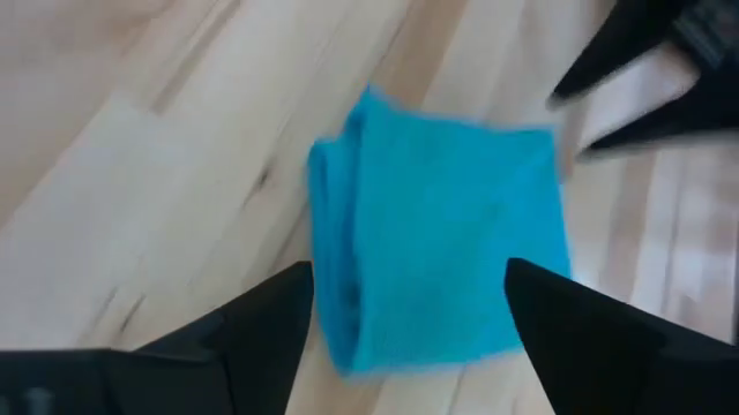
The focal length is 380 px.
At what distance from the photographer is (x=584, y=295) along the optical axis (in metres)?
0.078

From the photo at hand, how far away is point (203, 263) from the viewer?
16.4 cm

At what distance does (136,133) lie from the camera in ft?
0.528

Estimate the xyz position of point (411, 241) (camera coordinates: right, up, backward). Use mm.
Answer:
(20, -15, -192)

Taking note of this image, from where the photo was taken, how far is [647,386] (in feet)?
0.191

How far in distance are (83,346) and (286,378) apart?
10.9cm

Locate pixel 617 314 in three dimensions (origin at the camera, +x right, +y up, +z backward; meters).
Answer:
(0.046, -0.019, -0.069)

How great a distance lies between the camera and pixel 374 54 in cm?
21.7

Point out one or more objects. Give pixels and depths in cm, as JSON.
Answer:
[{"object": "towel", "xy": [445, 232], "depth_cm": 20.1}]

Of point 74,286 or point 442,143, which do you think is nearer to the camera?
point 74,286

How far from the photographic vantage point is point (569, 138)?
0.913 feet

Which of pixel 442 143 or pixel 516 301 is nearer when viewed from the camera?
pixel 516 301

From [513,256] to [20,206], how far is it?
9.15 inches

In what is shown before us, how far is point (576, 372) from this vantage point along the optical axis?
0.075 m

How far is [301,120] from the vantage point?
0.193m

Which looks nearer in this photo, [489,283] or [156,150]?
[156,150]

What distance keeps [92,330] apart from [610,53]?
0.929 feet

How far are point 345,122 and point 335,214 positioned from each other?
0.180 ft
